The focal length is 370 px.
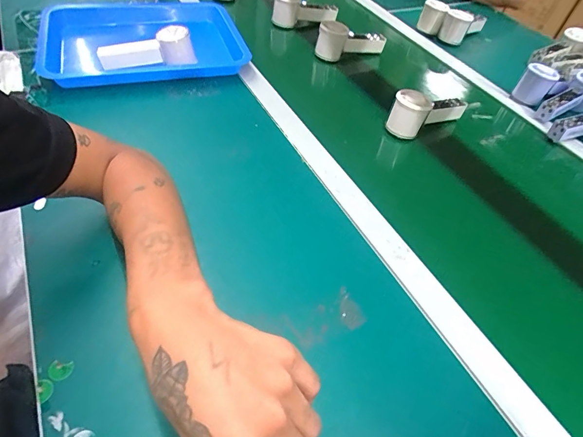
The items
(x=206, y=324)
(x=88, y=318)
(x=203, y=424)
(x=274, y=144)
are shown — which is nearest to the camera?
(x=203, y=424)

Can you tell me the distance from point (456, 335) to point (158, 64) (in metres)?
0.609

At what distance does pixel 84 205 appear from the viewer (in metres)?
0.433

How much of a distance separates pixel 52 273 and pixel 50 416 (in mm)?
142

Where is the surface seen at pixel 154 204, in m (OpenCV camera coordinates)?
(-0.118, -0.012, 0.321)

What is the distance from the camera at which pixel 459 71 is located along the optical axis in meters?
0.848

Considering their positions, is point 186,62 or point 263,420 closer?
point 263,420

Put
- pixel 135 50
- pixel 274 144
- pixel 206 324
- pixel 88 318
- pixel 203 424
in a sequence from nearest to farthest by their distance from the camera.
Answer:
pixel 203 424, pixel 206 324, pixel 88 318, pixel 274 144, pixel 135 50

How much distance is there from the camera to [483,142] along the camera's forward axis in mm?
632

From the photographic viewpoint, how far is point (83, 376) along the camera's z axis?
316 mm

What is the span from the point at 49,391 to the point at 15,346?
497 mm

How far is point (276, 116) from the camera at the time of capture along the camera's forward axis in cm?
61.9

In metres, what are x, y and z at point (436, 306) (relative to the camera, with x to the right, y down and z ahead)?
(0.158, 0.096, 0.405)

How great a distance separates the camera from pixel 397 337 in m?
0.366

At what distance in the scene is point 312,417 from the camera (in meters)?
0.246

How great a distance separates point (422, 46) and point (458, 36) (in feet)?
0.466

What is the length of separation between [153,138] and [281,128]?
0.658ft

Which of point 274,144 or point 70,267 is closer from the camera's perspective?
point 70,267

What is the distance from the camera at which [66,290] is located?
0.369 metres

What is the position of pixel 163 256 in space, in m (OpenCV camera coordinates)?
(-0.094, 0.028, 0.273)

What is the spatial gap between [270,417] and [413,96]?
1.671 ft

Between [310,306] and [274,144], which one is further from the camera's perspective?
[274,144]

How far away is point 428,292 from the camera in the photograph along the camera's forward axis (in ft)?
1.354
